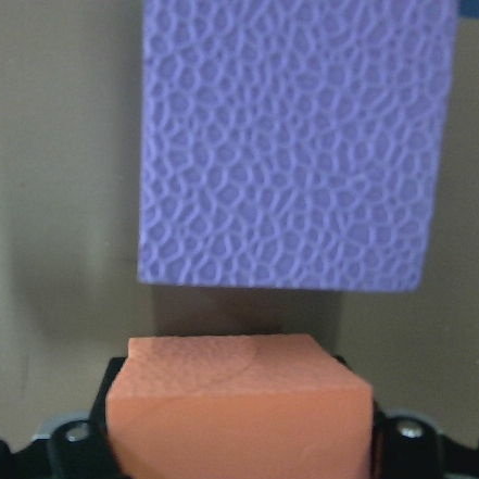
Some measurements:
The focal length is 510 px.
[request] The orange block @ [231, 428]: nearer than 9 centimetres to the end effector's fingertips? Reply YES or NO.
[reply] YES
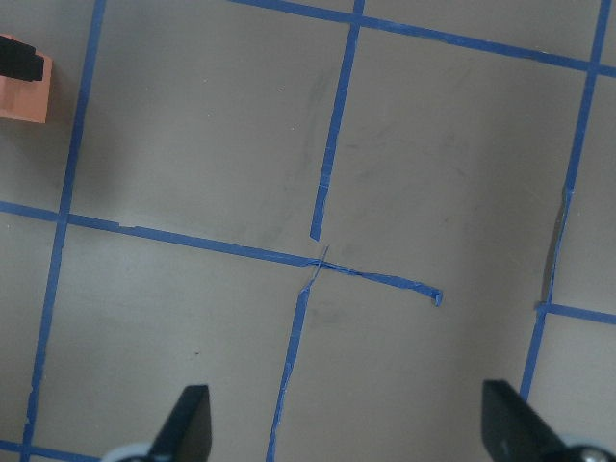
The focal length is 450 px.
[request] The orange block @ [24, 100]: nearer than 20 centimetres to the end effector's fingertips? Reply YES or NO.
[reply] NO
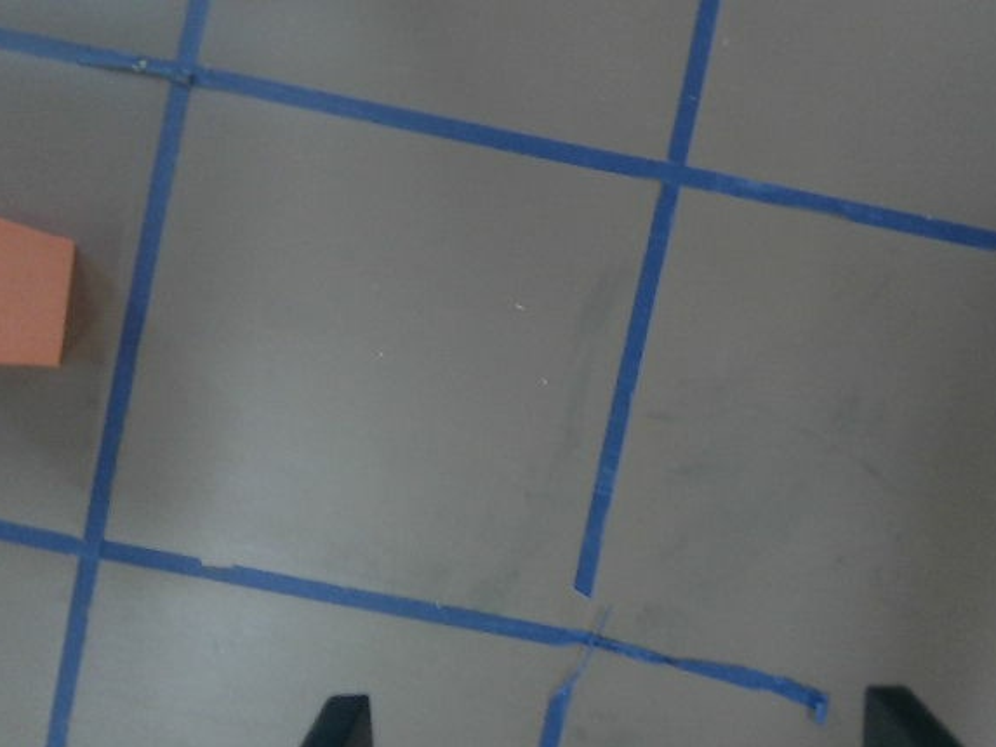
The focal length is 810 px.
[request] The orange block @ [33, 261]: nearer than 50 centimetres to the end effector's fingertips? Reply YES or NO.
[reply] YES
